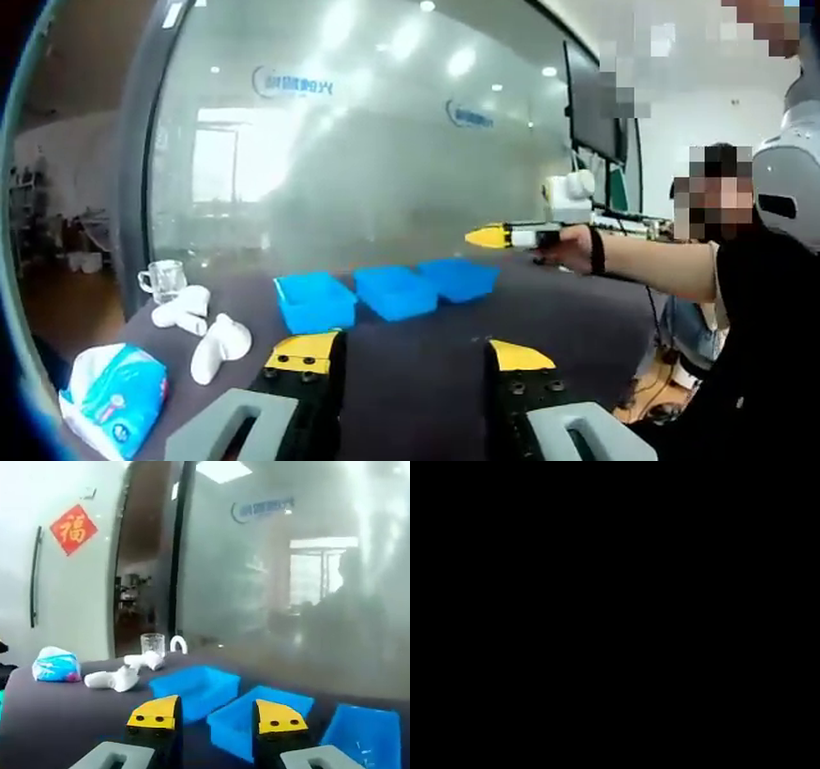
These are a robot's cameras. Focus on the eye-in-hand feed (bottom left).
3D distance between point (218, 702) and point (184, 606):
0.555 metres
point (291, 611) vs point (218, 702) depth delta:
0.146 metres
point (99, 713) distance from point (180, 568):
0.695 metres
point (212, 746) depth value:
0.263 metres
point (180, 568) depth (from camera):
0.875 metres
